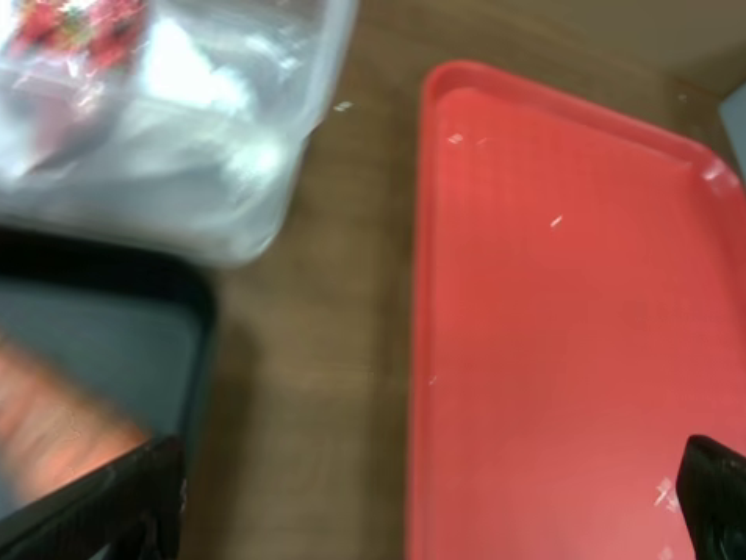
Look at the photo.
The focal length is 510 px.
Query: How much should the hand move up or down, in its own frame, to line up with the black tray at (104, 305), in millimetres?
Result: Down 36 millimetres
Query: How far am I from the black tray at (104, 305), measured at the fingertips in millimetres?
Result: 198 millimetres
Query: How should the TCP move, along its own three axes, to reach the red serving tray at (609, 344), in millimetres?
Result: Right 109 millimetres / down 105 millimetres / forward 201 millimetres
